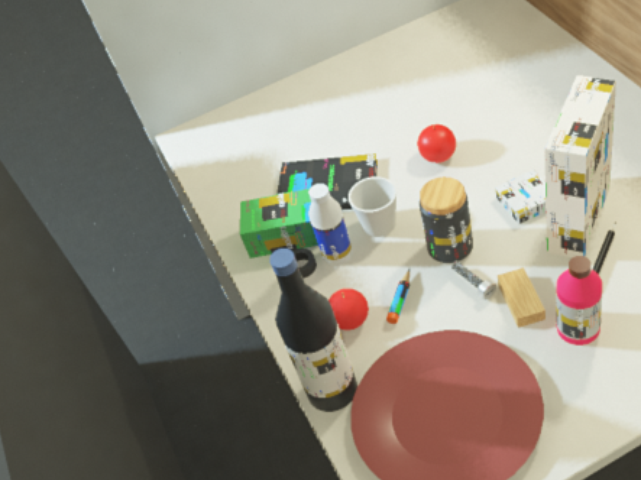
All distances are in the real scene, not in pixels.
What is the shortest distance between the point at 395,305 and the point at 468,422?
227 millimetres

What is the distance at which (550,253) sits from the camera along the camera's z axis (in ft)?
4.353

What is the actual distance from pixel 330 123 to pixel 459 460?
763mm

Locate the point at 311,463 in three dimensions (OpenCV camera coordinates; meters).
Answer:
(-0.018, 0.493, 1.872)

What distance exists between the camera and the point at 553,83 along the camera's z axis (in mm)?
1598

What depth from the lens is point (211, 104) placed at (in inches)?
68.95

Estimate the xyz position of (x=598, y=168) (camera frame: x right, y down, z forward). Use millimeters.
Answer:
(418, -108, 1250)

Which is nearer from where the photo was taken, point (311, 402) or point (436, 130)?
point (311, 402)

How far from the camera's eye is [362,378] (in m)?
1.229

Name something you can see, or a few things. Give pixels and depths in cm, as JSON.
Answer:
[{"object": "jar", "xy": [446, 220], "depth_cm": 127.7}, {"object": "block", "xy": [521, 297], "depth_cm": 125.5}, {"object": "cup", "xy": [375, 198], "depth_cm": 144.4}, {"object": "plate", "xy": [447, 415], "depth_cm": 117.2}]

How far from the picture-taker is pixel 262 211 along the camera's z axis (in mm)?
1439

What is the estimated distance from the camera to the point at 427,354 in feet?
4.064

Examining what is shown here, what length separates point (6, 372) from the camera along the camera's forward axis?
962 mm

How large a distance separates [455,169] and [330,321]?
51.1 centimetres

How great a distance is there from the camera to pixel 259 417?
1982 millimetres

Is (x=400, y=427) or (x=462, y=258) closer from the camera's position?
(x=400, y=427)

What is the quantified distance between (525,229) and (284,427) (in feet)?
2.762
